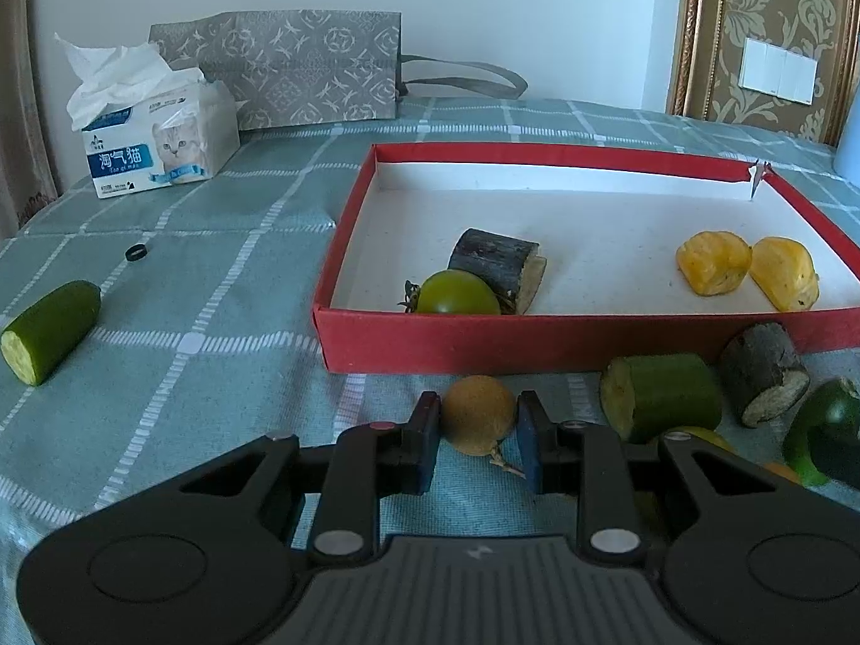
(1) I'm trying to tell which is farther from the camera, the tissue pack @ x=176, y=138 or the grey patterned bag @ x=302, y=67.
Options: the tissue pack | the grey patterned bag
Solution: the grey patterned bag
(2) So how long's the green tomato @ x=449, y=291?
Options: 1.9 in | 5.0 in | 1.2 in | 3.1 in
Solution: 1.2 in
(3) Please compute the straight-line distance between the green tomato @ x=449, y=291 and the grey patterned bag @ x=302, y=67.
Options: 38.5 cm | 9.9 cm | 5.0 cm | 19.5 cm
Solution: 38.5 cm
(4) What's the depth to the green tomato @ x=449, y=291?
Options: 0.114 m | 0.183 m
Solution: 0.183 m
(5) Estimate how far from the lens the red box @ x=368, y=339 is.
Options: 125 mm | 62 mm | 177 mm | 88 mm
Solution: 177 mm
